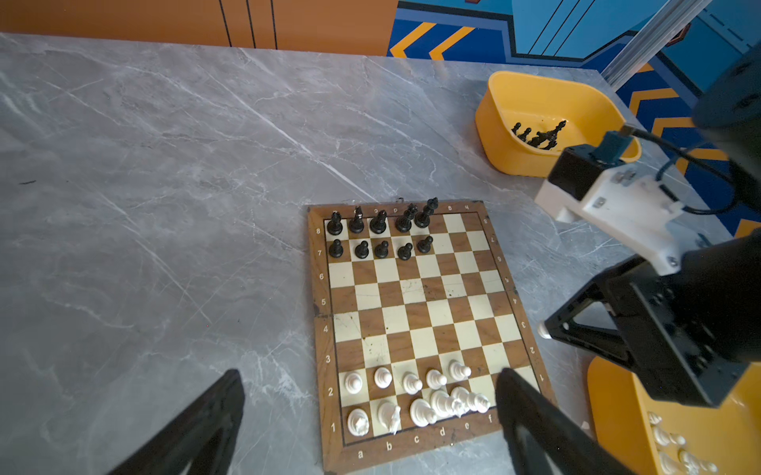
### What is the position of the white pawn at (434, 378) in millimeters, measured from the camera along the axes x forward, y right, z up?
253, 60, -130

